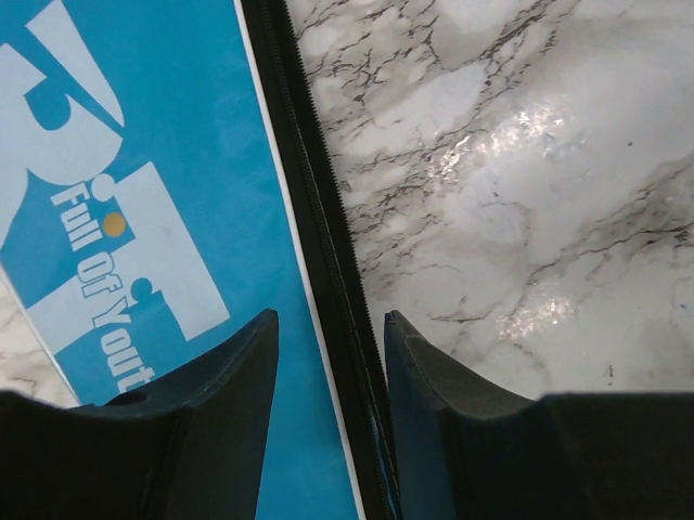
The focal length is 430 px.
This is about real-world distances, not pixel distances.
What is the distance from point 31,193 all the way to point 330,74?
0.157 m

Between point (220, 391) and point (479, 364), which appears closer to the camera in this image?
point (220, 391)

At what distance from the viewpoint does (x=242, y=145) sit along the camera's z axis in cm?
19.2

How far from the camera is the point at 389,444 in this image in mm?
198

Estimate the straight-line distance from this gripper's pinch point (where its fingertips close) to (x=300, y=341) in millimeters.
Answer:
45

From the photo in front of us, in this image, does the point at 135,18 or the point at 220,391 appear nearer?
the point at 220,391

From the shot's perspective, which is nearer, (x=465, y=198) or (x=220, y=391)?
(x=220, y=391)

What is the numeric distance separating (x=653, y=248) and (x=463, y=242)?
0.088 m

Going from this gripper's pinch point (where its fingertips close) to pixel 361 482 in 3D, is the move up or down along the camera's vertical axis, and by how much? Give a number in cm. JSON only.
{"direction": "down", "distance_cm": 8.0}

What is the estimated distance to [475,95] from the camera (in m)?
0.200

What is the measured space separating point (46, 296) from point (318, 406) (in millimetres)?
145

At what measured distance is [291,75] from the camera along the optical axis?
0.194 m

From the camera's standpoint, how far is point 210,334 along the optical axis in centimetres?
19.2

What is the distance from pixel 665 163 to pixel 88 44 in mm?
274

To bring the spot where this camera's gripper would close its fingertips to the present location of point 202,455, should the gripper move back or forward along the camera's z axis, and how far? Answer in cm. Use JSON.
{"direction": "back", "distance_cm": 8.1}

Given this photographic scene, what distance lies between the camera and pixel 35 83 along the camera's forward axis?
202 millimetres

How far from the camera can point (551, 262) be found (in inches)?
7.97

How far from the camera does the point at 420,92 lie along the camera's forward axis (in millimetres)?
203

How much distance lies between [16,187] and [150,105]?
0.080 metres

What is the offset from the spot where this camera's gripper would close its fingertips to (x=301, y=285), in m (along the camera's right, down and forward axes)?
(-0.015, -0.010, 0.039)

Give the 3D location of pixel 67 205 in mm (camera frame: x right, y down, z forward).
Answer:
(-136, -29, 203)

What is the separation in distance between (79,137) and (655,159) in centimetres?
27.0

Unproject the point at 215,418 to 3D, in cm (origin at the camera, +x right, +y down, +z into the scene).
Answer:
(-2.4, 2.7, 7.5)

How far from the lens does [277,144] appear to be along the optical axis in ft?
0.624

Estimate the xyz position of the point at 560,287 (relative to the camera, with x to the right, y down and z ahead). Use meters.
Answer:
(0.101, 0.011, 0.203)
